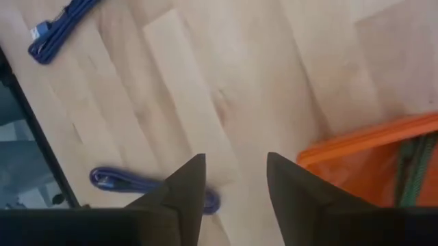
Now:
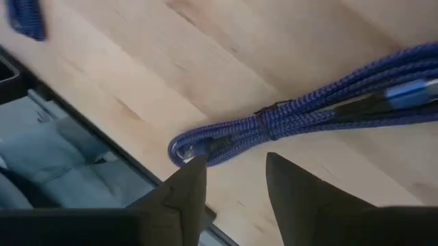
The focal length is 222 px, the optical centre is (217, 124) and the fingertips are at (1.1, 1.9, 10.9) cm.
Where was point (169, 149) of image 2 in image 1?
[91, 172]
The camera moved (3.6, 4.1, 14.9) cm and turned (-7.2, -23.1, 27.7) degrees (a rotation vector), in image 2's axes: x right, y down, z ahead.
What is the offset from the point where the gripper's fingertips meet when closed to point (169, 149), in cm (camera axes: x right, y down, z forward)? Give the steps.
Same point in image 1: (91, 172)
Lens distortion: small
Corrected for the turn = (91, 172) rotated by (7.2, 23.1, -27.7) degrees = (215, 167)
Shift in x = 215 - 169 = 46 px
Pixels from centre = 215 - 217 = -2 px
Depth = (focal length * move right - pixels from centre * move ahead) / shift = (222 * 3.6 - (-2) * 14.9) / 46 = (799.2 - (-29.8)) / 46 = 829 / 46 = 18.0 cm
Right of the camera = (x - centre x) * depth / focal length = (169 - 217) * 18.0 / 222 = -3.9 cm
Down from the camera = (y - centre y) * depth / focal length = (149 - 124) * 18.0 / 222 = 2.0 cm
From the fingertips = (right, down, depth) - fingertips = (-3.9, 2.0, 18.0) - (1.1, 1.9, 10.9) = (-5.0, 0.1, 7.1) cm
Between the fingers? no
